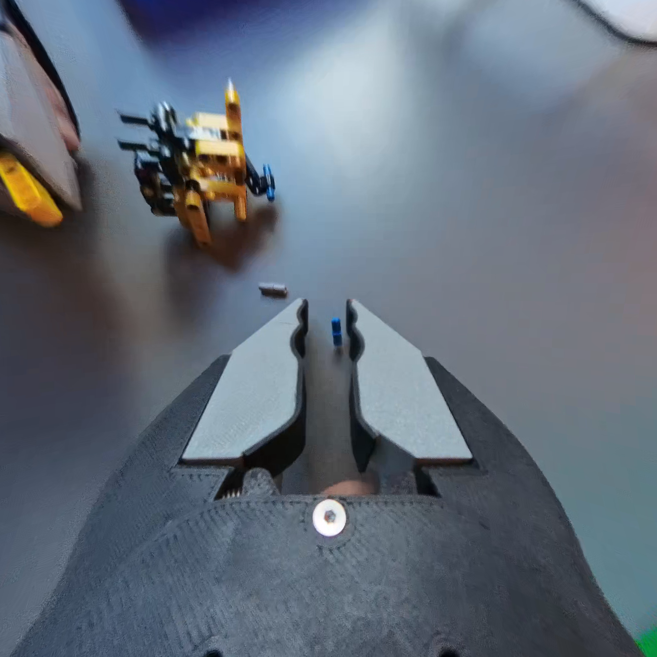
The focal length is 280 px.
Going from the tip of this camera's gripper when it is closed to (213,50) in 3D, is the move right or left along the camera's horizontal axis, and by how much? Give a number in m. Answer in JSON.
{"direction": "left", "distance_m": 0.096}

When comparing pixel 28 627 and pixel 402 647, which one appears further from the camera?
pixel 28 627

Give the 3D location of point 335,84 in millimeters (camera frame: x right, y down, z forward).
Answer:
(6, -186, 210)

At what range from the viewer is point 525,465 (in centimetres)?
6.2

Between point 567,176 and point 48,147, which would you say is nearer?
point 48,147

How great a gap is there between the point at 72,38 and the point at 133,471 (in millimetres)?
398

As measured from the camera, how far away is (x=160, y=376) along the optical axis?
160 millimetres

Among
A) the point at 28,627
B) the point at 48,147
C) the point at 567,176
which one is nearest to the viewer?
the point at 48,147

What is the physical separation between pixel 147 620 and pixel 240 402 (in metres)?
0.043

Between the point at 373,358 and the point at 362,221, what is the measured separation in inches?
4.53

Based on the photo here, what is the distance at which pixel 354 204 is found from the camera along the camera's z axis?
18.1 cm

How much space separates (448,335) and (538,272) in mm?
66

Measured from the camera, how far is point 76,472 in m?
0.149

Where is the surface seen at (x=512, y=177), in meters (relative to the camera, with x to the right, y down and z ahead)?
(0.118, -0.097, 0.177)

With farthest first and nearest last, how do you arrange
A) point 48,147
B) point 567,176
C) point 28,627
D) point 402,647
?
point 567,176, point 28,627, point 48,147, point 402,647

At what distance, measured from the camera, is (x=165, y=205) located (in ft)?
0.515

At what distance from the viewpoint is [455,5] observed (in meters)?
0.222

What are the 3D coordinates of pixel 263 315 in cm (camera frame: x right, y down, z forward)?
(-3.9, -0.8, 16.6)

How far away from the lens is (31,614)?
0.132 metres

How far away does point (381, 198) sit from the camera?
181 millimetres

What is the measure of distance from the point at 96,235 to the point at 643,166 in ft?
1.176

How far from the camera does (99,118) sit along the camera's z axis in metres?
0.220

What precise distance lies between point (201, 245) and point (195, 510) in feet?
0.535

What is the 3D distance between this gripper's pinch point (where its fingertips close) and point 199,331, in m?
0.080

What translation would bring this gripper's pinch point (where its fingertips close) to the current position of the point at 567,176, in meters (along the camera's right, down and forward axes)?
(0.151, -0.082, 0.021)

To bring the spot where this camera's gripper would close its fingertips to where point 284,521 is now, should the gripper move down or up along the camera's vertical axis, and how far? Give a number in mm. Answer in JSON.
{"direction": "down", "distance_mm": 48}

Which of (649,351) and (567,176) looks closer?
(649,351)
